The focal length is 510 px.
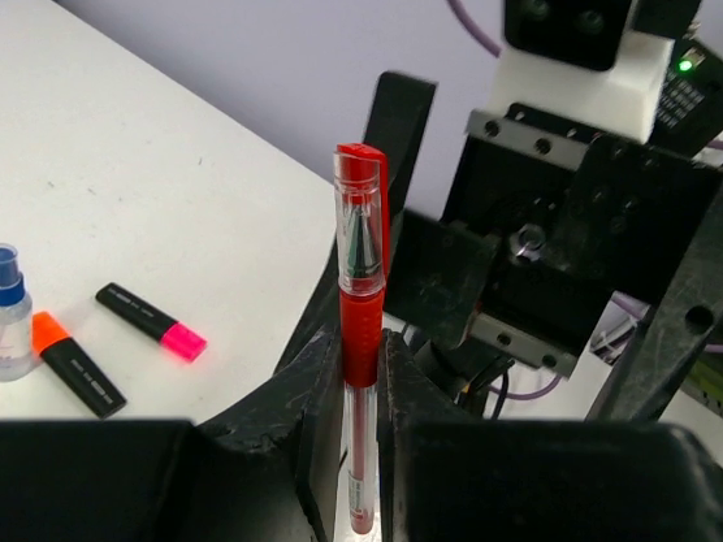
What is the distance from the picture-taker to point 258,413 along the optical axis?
0.083 m

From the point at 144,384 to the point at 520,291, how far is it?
35.3cm

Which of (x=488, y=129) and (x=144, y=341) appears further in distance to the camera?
(x=144, y=341)

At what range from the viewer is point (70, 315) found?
452 mm

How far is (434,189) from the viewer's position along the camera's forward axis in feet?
2.448

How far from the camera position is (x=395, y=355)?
0.379ft

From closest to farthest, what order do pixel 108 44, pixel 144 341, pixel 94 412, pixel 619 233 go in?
pixel 619 233
pixel 94 412
pixel 144 341
pixel 108 44

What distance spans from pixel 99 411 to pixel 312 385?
369mm

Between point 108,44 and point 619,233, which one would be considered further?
point 108,44

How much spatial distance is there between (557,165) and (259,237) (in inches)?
18.74

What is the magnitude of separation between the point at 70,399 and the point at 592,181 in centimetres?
40.8

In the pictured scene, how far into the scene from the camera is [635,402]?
138 mm

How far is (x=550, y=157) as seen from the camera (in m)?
0.181

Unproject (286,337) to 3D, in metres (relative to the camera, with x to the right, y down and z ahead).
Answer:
(-0.078, 0.069, 0.536)

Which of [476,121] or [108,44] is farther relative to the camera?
[108,44]

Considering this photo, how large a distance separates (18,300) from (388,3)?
0.525 m

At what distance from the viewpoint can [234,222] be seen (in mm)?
616

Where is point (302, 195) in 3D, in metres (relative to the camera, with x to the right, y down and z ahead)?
(-0.081, -0.103, 0.708)

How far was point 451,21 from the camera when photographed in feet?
2.029

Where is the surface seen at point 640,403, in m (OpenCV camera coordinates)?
(0.078, 0.037, 0.138)

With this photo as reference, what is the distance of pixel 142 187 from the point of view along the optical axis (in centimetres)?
59.1

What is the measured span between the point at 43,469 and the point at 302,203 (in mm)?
674

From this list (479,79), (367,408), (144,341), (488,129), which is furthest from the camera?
(479,79)
